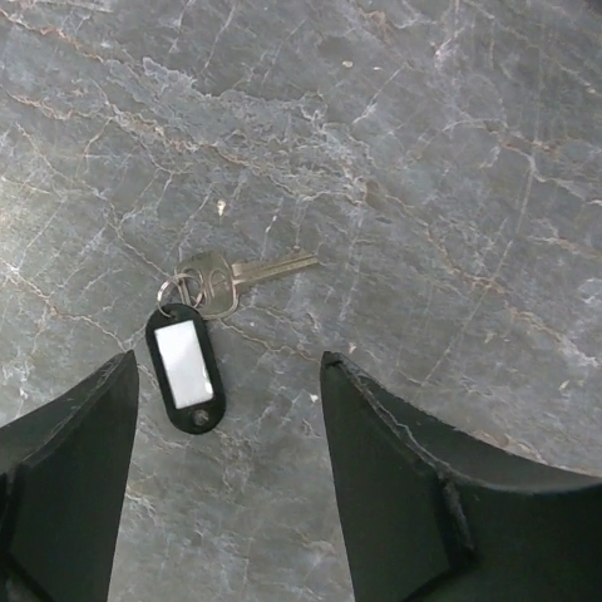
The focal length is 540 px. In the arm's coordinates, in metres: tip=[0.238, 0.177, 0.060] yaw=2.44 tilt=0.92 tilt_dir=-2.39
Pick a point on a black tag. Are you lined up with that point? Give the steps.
Black tag: pixel (176, 331)
Where the gripper would land if it went straight down: (209, 352)
Error right in the picture ≈ -0.012 m
Error up in the picture ≈ 0.008 m
Picture right, in the arm's axes = (cos(yaw), sin(yaw)) = (cos(2.44), sin(2.44)) = (-0.764, 0.645)
Picture up, in the arm's axes = (-sin(yaw), cos(yaw)) = (-0.645, -0.764)
Move = error right × picture right + error up × picture up = -0.012 × (-0.764, 0.645) + 0.008 × (-0.645, -0.764) = (0.004, -0.014) m
Goal = tip + move = (0.238, 0.177) + (0.004, -0.014) = (0.242, 0.163) m
Length of the move = √(0.004² + (-0.014)²) = 0.015 m
Lined up (within 0.02 m)? 0.015 < 0.02, so yes
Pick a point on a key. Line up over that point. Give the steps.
Key: pixel (227, 279)
Where the gripper would land if it went straight down: (209, 352)
Error right in the picture ≈ 0.007 m
Error up in the picture ≈ 0.028 m
Picture right, in the arm's axes = (cos(yaw), sin(yaw)) = (cos(2.44), sin(2.44)) = (-0.764, 0.645)
Picture up, in the arm's axes = (-sin(yaw), cos(yaw)) = (-0.645, -0.764)
Move = error right × picture right + error up × picture up = 0.007 × (-0.764, 0.645) + 0.028 × (-0.645, -0.764) = (-0.023, -0.017) m
Goal = tip + move = (0.238, 0.177) + (-0.023, -0.017) = (0.215, 0.160) m
Length of the move = √((-0.023)² + (-0.017)²) = 0.029 m
Lined up already (within 0.02 m)? 0.029 ≥ 0.02, so no
